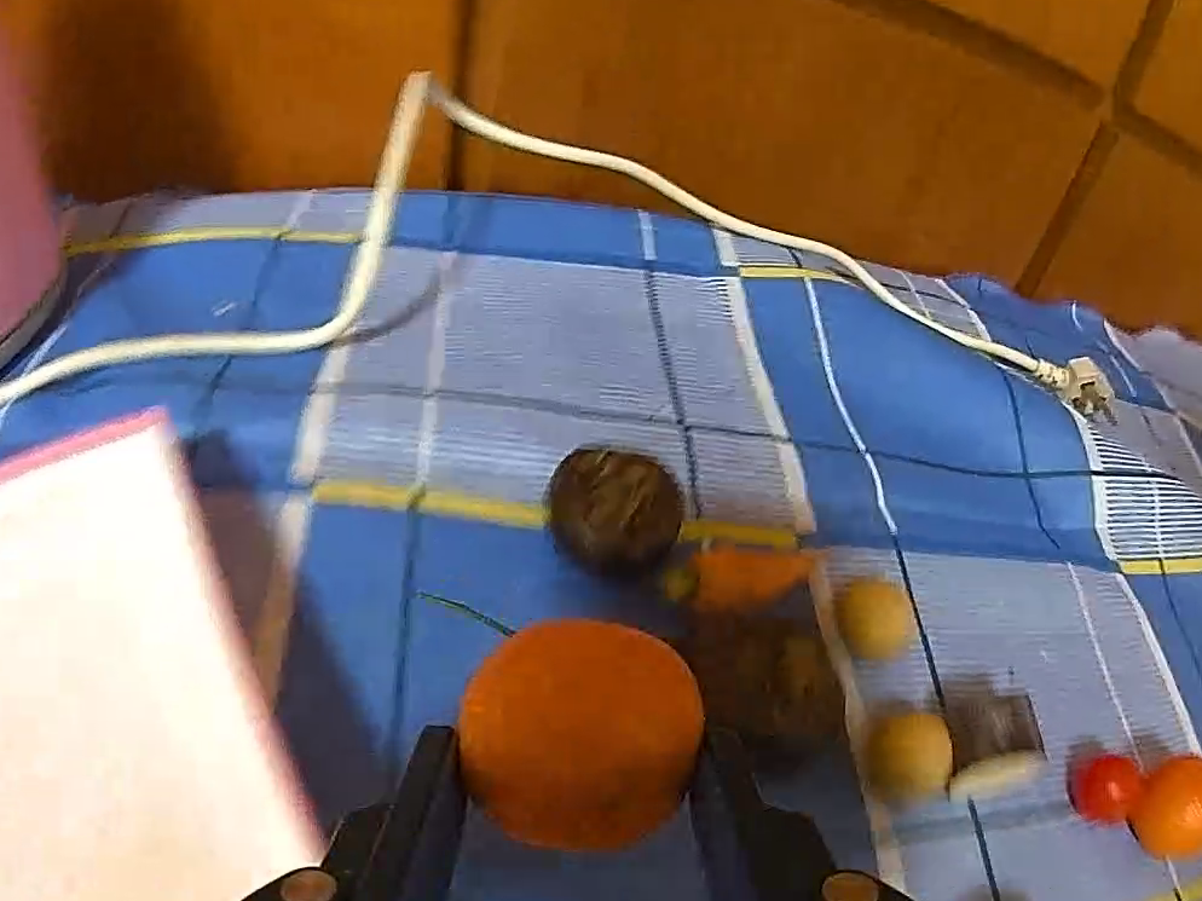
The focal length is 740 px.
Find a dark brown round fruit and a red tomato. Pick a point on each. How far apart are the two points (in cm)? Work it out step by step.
Dark brown round fruit: pixel (614, 510), depth ≈ 22.0 cm
Red tomato: pixel (1108, 786), depth ≈ 19.2 cm
Difference in the image plane ≈ 18.9 cm
Depth difference = 22.0 - 19.2 = 2.8 cm
Straight-line distance = sqrt(difference in the image plane^2 + depth difference^2) = sqrt(18.9^2 + 2.8^2) = 19.1 cm
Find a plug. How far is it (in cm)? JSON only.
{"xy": [1092, 387], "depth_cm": 33.6}
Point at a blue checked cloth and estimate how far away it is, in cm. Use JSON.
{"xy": [533, 290], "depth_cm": 31.3}
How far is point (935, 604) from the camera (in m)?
0.248
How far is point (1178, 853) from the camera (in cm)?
17.8
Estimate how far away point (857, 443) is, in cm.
29.1
